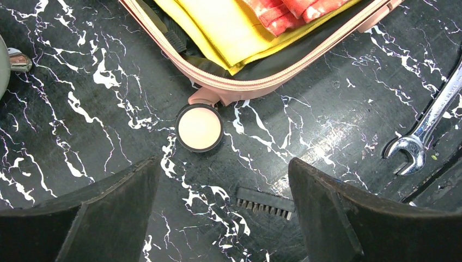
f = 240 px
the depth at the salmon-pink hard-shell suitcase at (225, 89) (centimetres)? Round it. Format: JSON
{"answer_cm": 20}
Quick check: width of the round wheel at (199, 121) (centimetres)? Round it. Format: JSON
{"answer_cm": 5}
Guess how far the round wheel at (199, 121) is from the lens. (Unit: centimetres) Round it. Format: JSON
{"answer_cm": 26}
